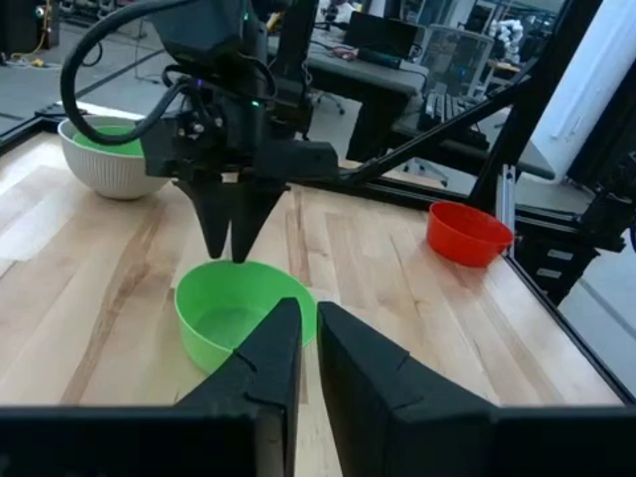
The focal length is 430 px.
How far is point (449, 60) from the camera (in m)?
3.361
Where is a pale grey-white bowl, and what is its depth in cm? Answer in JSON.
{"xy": [111, 172], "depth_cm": 48.2}
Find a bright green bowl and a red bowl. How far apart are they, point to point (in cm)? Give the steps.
Bright green bowl: at (229, 292), depth ≈ 40.1 cm
Red bowl: at (461, 240), depth ≈ 57.4 cm
Offset in the image plane ≈ 29.9 cm
Depth offset = 57.4 - 40.1 = 17.3 cm
Straight-line distance = √(offset in the image plane² + depth offset²) = √(29.9² + 17.3²) = 34.5 cm
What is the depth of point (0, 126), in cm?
283.7
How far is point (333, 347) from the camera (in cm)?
8.6
